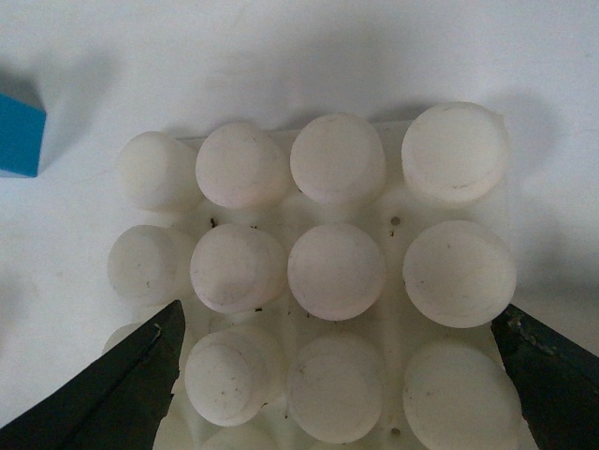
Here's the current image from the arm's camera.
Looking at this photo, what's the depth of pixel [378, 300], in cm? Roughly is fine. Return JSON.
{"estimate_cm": 10}
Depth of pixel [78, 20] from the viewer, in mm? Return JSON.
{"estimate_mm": 155}
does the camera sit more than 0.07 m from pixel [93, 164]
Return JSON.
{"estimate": true}
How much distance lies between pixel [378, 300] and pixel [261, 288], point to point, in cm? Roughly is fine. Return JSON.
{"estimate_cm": 3}
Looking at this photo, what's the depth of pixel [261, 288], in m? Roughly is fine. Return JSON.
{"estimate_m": 0.10}
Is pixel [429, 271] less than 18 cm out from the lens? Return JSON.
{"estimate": true}
